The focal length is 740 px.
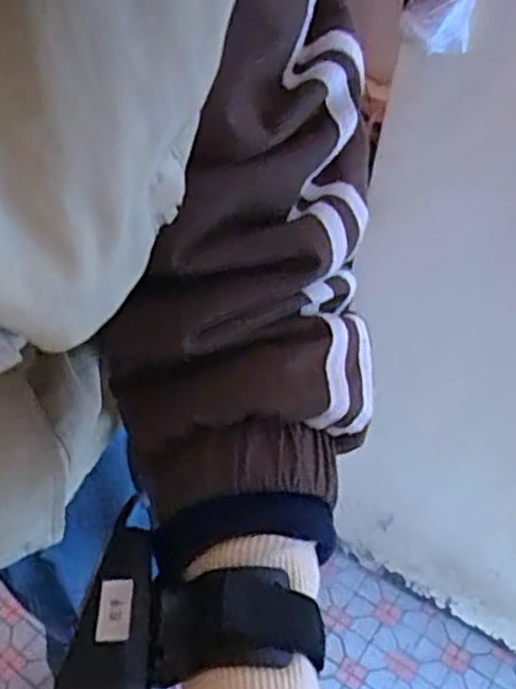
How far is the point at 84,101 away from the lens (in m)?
0.184

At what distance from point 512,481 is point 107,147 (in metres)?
0.978

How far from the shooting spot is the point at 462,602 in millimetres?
1180

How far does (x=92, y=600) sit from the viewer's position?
285 mm

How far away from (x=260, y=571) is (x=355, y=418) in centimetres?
7.5

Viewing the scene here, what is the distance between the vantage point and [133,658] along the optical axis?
0.887ft

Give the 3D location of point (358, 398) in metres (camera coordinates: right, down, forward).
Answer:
(0.043, 0.023, 0.310)

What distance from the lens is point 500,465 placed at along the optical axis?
3.447 feet

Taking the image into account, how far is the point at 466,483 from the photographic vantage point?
1.096 meters

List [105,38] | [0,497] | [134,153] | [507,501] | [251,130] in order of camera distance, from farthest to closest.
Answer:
1. [507,501]
2. [0,497]
3. [251,130]
4. [134,153]
5. [105,38]

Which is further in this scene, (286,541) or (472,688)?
(472,688)

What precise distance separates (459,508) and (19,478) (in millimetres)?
888

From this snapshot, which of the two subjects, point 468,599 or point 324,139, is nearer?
point 324,139

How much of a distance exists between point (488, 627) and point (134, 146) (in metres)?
1.162

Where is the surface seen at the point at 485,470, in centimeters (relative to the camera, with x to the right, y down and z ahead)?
(33.1, 18.2, 106.9)

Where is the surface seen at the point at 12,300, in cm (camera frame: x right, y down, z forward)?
(-6.6, -1.2, 19.9)

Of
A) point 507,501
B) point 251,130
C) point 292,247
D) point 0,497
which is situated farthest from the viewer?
point 507,501

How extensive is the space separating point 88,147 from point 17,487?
223mm

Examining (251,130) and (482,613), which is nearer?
(251,130)

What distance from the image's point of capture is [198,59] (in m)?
0.199

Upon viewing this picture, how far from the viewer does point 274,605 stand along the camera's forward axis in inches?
10.79

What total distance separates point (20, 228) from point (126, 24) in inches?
2.28

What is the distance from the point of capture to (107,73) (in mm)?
183
